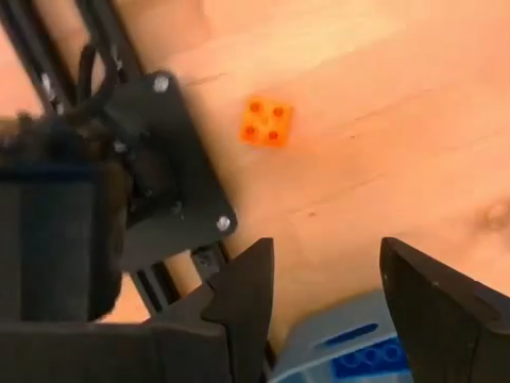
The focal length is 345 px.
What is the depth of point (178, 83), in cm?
26.4
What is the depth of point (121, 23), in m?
0.25
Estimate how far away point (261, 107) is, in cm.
25.1
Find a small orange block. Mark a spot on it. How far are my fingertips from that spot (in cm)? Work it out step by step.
Where the fingertips would meet: at (321, 255), depth ~ 11.0 cm
Small orange block: at (267, 120), depth ~ 25.2 cm
Forward = object depth - fingertip depth = 25.2 - 11.0 = 14.2 cm
Right of the fingertips ~ -2.7 cm
Down from the fingertips ~ -7.4 cm
Total distance = sqrt(forward**2 + right**2 + down**2) = sqrt(14.2**2 + (-2.7)**2 + (-7.4)**2) = 16.2 cm
